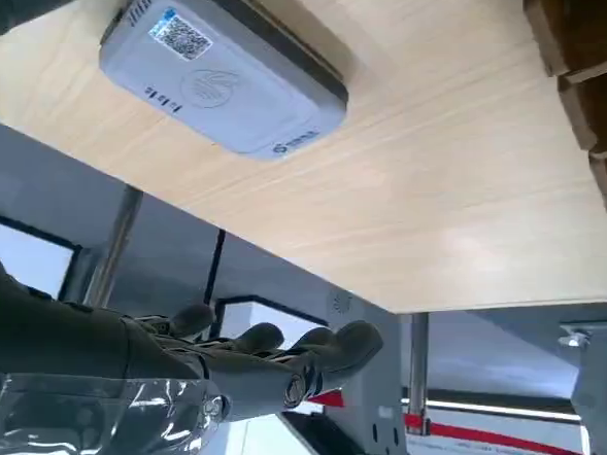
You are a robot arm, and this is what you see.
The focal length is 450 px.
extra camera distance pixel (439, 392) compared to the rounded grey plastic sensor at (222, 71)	662.3 centimeters
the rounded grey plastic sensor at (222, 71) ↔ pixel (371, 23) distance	7.7 centimeters
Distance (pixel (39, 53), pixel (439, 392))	740.6 centimeters
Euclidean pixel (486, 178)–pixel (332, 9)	18.6 centimeters
